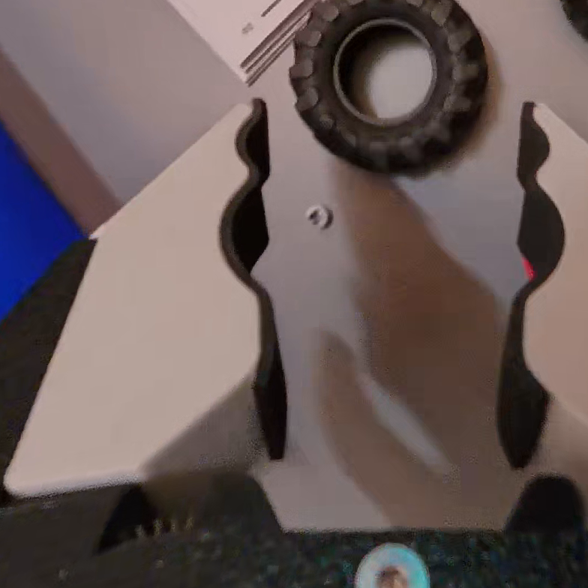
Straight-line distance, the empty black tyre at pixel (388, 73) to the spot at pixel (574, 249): one hundred eleven millimetres.
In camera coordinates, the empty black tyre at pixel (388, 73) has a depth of one hundred seventy-six millimetres.
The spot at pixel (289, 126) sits one hundred ninety millimetres from the camera.
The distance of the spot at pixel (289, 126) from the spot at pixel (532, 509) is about one hundred fifty-one millimetres.
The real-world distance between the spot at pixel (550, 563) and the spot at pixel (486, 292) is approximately one hundred thirty-seven millimetres.
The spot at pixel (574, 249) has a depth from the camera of eighty-five millimetres.
